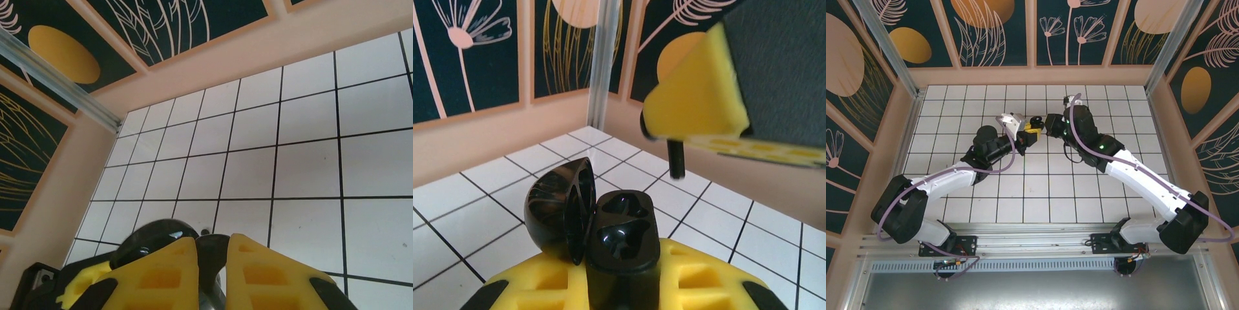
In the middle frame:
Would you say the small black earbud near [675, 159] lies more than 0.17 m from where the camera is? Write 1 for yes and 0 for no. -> 0
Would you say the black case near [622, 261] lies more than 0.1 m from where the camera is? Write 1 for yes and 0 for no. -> 0
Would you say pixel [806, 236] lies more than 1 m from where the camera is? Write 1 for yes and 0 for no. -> 0
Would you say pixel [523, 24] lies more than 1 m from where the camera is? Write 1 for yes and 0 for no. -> 0
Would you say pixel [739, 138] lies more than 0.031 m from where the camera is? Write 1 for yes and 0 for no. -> 1
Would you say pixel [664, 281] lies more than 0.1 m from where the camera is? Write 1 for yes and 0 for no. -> 0
